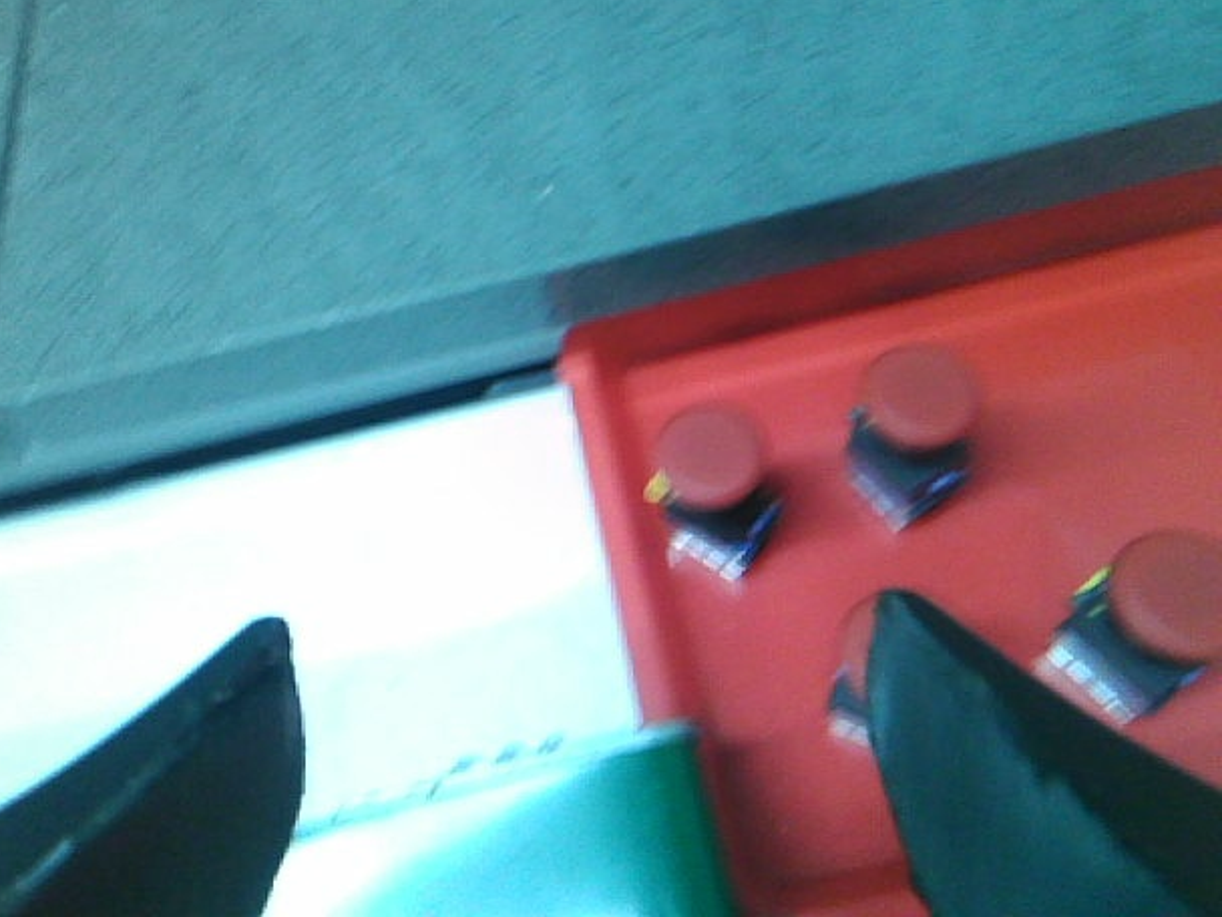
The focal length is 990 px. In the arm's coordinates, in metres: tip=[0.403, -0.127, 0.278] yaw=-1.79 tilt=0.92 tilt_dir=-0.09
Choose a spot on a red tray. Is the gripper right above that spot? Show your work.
Red tray: at (1094, 352)
Going straight down, the gripper lands at: (713, 880)
Gap right in the image ≈ 0.164 m
Gap up in the image ≈ 0.192 m
Image right, in the arm's axes = (cos(yaw), sin(yaw)) = (cos(-1.79), sin(-1.79)) = (-0.217, -0.976)
Image up, in the arm's axes = (-sin(yaw), cos(yaw)) = (0.976, -0.217)
Move = gap right * image right + gap up * image up = 0.164 * (-0.217, -0.976) + 0.192 * (0.976, -0.217) = (0.152, -0.202) m
Target = tip + move = (0.403, -0.127) + (0.152, -0.202) = (0.555, -0.329) m
Distance to move = sqrt(0.152^2 + (-0.202)^2) = 0.253 m
Lined up (within 0.02 m)? 0.253 >= 0.02, so no
